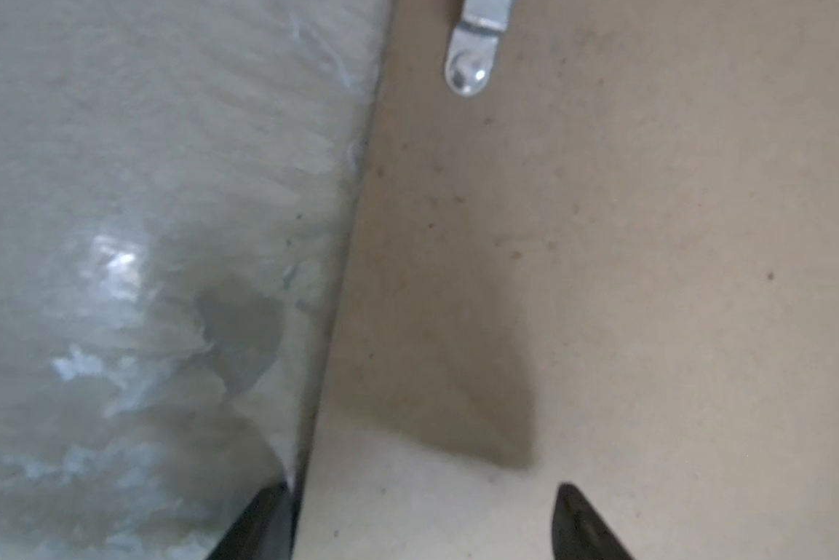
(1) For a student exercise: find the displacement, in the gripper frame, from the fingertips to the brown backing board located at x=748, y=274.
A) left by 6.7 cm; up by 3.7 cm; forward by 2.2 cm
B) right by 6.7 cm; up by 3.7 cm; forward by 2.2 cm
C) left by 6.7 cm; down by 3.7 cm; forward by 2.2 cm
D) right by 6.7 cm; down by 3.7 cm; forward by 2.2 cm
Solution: B) right by 6.7 cm; up by 3.7 cm; forward by 2.2 cm
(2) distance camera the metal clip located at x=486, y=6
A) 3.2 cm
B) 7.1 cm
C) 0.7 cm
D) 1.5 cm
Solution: B) 7.1 cm
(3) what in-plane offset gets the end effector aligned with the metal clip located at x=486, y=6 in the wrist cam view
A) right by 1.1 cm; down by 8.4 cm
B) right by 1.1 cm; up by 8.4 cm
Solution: B) right by 1.1 cm; up by 8.4 cm
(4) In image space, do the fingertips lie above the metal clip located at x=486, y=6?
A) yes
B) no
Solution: B) no
